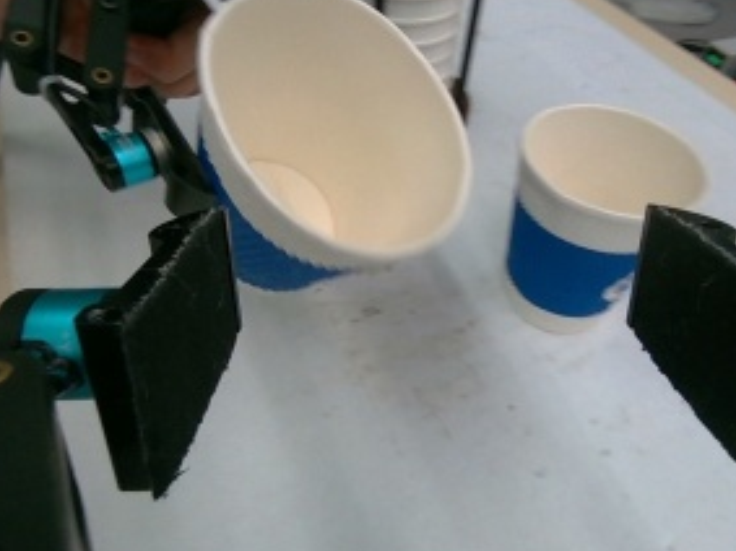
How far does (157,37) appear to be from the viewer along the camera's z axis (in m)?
0.219

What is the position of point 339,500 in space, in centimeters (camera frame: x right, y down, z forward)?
(-1.1, 9.1, 22.9)

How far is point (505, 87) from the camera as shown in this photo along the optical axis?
0.440 m

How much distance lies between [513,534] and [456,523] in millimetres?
23

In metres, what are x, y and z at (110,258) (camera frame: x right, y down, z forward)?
(-0.140, -0.009, 0.311)

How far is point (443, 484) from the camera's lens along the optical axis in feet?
0.766

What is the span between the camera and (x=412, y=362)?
0.272m

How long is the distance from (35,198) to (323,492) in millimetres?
251

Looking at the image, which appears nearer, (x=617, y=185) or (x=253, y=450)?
(x=253, y=450)

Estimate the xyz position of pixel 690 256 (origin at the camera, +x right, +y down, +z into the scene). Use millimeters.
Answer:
(53, -3, 90)

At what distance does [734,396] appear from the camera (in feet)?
0.260

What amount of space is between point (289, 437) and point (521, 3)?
48.1 cm

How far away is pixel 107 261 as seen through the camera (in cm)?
31.0

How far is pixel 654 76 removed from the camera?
460 mm

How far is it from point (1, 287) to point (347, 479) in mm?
207

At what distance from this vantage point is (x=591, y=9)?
1.773ft

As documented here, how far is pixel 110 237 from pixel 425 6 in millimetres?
221

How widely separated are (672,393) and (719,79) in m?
0.336

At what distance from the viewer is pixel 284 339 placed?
0.917ft

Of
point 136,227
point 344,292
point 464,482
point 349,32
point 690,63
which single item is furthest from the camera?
point 690,63

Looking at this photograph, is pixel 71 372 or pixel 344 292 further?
pixel 344 292

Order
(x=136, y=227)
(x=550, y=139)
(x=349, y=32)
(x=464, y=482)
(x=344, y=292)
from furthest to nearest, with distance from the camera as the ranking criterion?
(x=136, y=227) > (x=344, y=292) > (x=550, y=139) > (x=464, y=482) > (x=349, y=32)
